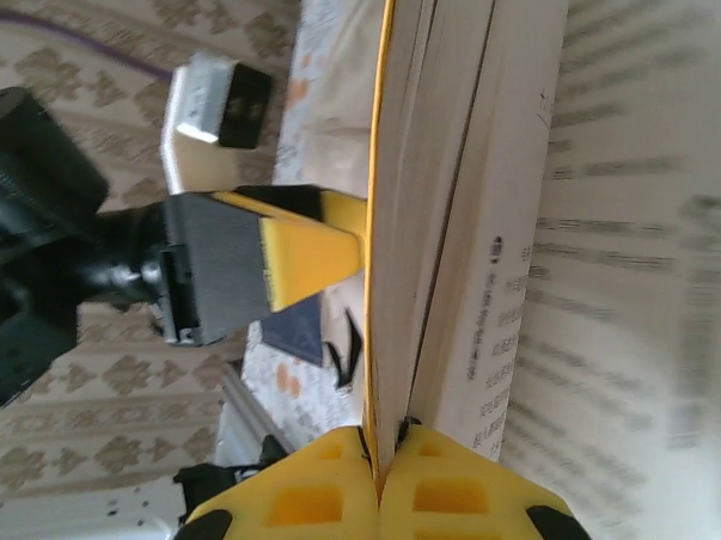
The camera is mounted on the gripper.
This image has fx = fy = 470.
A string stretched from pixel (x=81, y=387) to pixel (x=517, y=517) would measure 80.8 cm.
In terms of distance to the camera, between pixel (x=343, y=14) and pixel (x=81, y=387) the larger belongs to pixel (x=81, y=387).
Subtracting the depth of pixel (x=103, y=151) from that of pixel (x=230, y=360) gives 17.9 cm.
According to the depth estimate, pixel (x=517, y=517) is 5.9 cm from the camera.
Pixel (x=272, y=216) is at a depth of 17.4 cm.
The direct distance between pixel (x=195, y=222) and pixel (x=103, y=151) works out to 58.2 cm.
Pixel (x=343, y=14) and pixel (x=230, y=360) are 58.1 cm apart.
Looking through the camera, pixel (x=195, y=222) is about 17.7 cm away.
